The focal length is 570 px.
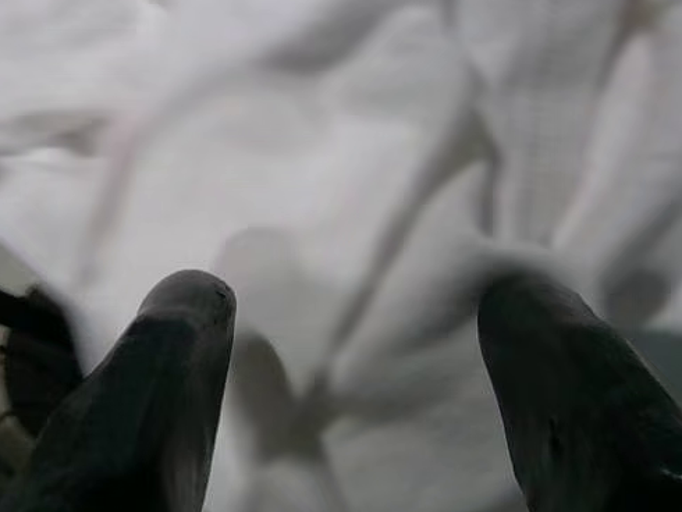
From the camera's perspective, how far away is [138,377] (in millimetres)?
62

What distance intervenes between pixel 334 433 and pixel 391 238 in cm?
4.3

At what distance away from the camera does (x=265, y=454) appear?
119mm

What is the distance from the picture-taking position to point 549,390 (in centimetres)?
7.4

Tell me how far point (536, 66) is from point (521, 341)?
0.219 ft

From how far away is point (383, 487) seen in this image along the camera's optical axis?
0.387ft

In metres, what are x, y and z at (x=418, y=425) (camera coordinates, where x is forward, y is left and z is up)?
(0.111, -0.015, -0.034)

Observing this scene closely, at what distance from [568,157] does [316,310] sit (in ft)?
0.21

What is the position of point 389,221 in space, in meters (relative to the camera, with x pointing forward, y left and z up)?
(0.111, -0.009, 0.006)

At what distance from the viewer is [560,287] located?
93 millimetres

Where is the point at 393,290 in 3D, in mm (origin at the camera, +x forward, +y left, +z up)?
(107, -10, -7)

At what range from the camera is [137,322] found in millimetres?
75

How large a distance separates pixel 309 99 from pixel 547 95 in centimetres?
5.2

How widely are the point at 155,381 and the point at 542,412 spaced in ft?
0.17

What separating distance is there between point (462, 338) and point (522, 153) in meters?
0.04

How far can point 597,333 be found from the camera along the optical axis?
7.5cm

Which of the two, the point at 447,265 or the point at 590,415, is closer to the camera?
the point at 590,415

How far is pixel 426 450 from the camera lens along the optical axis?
0.11m

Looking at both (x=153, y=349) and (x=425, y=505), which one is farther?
(x=425, y=505)

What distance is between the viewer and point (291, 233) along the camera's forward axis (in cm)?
12.2

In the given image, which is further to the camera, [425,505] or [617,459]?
[425,505]
